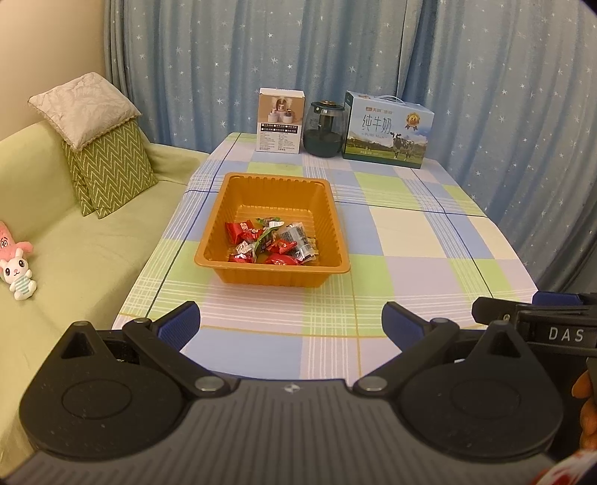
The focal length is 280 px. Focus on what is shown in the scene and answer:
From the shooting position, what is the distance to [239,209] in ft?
1.89

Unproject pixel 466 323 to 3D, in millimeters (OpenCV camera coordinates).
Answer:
(292, 146, 379)

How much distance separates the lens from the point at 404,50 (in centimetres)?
75.5

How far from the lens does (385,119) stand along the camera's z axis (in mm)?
762

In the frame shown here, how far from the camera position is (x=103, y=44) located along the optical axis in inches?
41.01

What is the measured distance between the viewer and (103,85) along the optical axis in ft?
3.19

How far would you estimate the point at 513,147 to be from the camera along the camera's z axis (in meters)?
0.83

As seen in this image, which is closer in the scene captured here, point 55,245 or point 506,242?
point 506,242

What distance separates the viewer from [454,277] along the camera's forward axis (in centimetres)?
46.7

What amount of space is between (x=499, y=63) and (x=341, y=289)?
1.04 metres

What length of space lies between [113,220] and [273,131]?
78.9cm

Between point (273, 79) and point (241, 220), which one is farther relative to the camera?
point (273, 79)

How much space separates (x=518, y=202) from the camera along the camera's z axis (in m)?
0.99

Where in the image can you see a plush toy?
(17, 269)

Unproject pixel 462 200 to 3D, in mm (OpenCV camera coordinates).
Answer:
(514, -108, 718)

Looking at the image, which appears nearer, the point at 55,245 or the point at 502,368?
the point at 502,368

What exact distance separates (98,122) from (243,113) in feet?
2.18

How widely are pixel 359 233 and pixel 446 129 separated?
731 mm
